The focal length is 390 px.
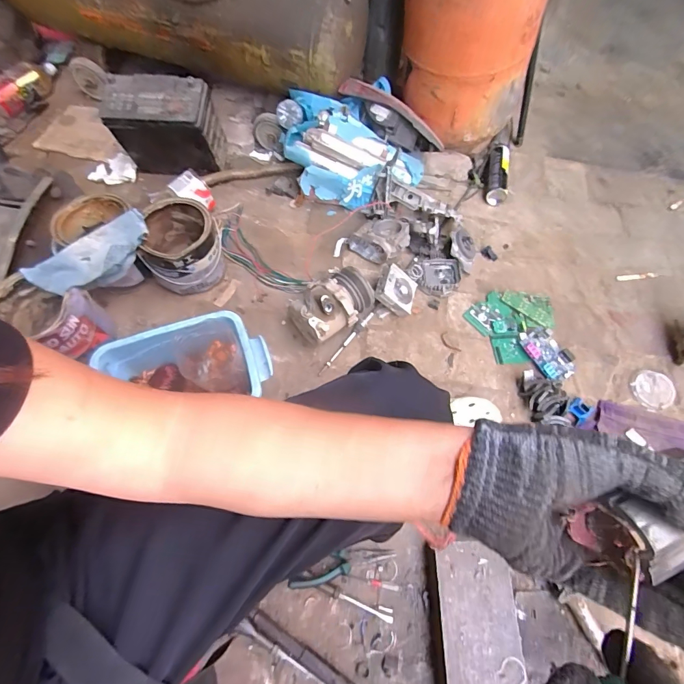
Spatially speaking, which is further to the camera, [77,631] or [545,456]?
[77,631]

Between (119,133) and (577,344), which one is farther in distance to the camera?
(119,133)

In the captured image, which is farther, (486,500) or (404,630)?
(404,630)

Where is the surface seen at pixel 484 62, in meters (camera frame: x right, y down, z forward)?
(0.320, -0.628, 0.868)

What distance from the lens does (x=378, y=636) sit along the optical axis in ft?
2.070

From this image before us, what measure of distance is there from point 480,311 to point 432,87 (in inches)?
22.74

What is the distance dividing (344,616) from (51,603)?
0.486 metres

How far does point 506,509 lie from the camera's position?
20.5 cm

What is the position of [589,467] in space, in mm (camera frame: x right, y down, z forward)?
(125, 63, 195)

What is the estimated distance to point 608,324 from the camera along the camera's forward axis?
0.862 meters

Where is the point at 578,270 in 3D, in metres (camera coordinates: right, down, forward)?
(0.572, -0.173, 0.933)

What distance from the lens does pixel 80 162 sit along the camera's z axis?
3.678ft

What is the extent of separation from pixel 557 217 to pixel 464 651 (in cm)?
96.8

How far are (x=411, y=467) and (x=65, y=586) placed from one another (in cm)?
30.7

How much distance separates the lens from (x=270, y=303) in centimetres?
91.0

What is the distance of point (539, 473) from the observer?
201 mm

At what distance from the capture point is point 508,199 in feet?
3.350

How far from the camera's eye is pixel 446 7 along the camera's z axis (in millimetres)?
811

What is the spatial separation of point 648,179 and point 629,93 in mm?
292

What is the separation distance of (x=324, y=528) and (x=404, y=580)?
17.97 inches

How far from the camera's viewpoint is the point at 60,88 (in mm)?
1271

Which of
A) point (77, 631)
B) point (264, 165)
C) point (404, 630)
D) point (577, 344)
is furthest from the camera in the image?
point (264, 165)

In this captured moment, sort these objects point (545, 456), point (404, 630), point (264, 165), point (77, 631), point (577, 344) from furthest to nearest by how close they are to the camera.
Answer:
1. point (264, 165)
2. point (577, 344)
3. point (404, 630)
4. point (77, 631)
5. point (545, 456)
